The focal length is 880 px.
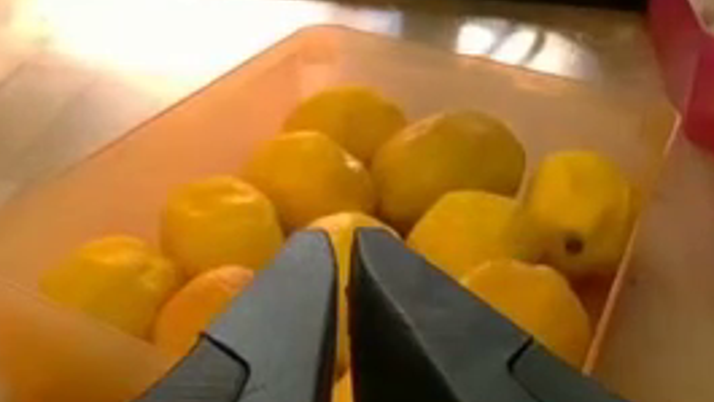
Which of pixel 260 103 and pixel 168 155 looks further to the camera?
pixel 260 103

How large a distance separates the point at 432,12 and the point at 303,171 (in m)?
0.354

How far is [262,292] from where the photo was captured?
3.33 inches

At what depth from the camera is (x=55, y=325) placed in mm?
244

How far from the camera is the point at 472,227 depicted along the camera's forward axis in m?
0.329

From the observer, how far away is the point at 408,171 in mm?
370

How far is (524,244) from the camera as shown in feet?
1.111

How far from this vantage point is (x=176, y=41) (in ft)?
1.932

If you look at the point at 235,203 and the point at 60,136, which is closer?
the point at 235,203

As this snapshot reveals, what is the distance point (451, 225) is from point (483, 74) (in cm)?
15.1

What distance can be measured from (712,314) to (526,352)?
33.0 centimetres

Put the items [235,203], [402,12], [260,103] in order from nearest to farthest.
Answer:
[235,203] < [260,103] < [402,12]

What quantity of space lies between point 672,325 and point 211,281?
196 mm

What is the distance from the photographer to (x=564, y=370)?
7.3cm

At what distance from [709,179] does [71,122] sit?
0.347m

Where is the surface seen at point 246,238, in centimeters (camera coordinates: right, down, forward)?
(-4.1, 1.4, 32.3)

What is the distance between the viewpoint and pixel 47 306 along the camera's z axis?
243 millimetres

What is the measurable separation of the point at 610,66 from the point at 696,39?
0.113m

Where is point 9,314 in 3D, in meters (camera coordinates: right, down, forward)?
(-0.102, 0.033, 0.251)

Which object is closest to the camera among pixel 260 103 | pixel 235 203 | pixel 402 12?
pixel 235 203

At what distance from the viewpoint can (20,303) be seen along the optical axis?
24.5cm

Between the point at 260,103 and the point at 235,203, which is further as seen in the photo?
the point at 260,103

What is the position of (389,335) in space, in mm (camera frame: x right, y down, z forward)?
(3, 12, 83)
